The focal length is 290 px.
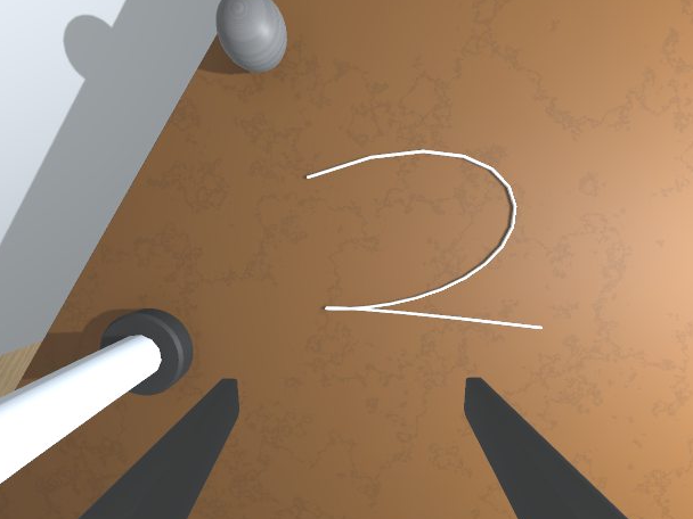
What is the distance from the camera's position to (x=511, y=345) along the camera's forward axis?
0.291m

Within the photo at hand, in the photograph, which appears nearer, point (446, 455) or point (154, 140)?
point (446, 455)

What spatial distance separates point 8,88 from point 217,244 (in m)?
0.345

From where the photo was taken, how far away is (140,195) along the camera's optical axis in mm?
299

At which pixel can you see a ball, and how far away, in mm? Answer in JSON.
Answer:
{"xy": [251, 29], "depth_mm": 223}

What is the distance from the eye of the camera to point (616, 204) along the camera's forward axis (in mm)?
268

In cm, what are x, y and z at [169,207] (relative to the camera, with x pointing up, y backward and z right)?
(5.4, -29.9, -18.2)

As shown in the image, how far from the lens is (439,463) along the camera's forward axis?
12.28 inches

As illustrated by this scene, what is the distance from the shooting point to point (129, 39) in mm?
440

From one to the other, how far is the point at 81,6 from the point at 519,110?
0.538 metres

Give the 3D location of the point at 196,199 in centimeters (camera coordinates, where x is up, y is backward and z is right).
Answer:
(6.1, -29.6, -15.3)

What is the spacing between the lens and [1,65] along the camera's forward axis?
34.3 centimetres

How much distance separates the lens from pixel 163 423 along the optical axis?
329mm

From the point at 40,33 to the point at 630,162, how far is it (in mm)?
665

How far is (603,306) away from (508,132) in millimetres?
196

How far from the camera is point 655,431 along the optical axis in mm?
291

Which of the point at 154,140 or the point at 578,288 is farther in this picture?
the point at 154,140

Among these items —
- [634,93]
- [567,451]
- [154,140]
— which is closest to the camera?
[634,93]
